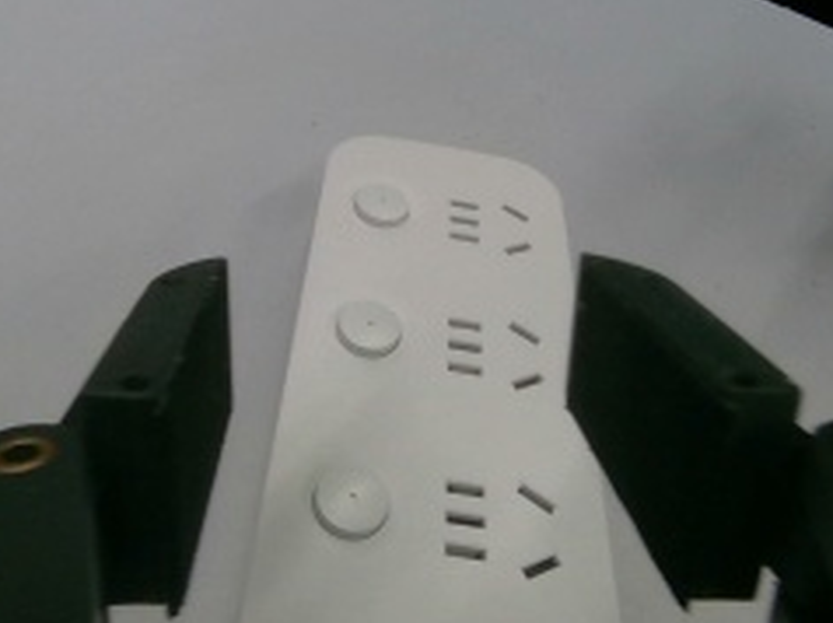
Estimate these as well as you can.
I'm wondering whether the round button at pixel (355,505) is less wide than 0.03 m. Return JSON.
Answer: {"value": true}
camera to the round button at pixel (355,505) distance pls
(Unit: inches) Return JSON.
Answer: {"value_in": 5.5}
